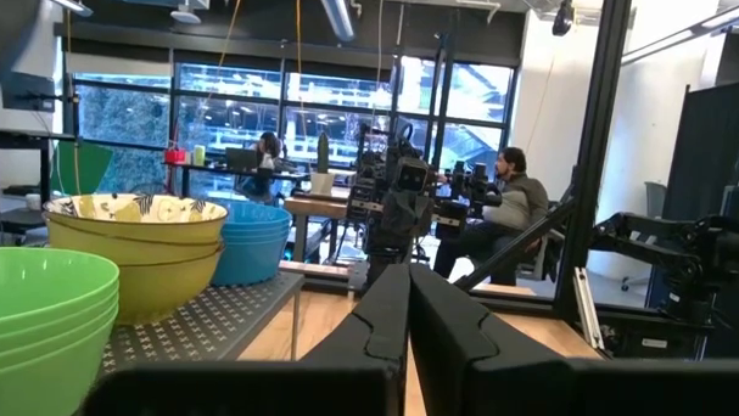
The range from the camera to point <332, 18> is 4.00 metres.
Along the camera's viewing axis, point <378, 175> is 0.68 metres out.
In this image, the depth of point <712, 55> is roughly 3.16 metres.
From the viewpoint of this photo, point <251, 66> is 4.35 metres away.
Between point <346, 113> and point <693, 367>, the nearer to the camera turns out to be point <693, 367>.
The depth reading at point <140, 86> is 4.43 metres.
